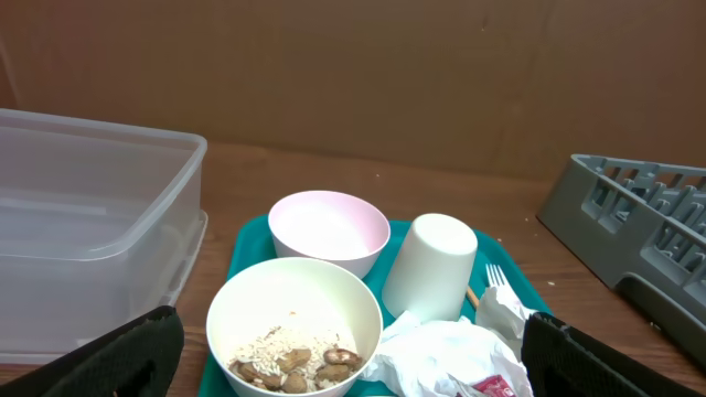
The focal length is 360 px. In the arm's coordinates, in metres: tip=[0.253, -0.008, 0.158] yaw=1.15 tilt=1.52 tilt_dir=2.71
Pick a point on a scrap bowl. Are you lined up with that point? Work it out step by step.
Scrap bowl: pixel (293, 320)
Where the gripper would land if lowered vertically: below the picture
Offset right in the picture ≈ -0.021 m
Offset up in the picture ≈ 0.132 m
Picture right, in the arm's axes = (cos(yaw), sin(yaw)) = (cos(1.15), sin(1.15)) = (0.408, 0.913)
Picture up, in the arm's axes = (-sin(yaw), cos(yaw)) = (-0.913, 0.408)
Move = offset right × picture right + offset up × picture up = -0.021 × (0.408, 0.913) + 0.132 × (-0.913, 0.408) = (-0.129, 0.035) m
Target = tip + move = (0.253, -0.008) + (-0.129, 0.035) = (0.124, 0.027) m
Length of the move = √((-0.129)² + 0.035²) = 0.134 m
Lined up (within 0.02 m)? 0.134 ≥ 0.02, so no
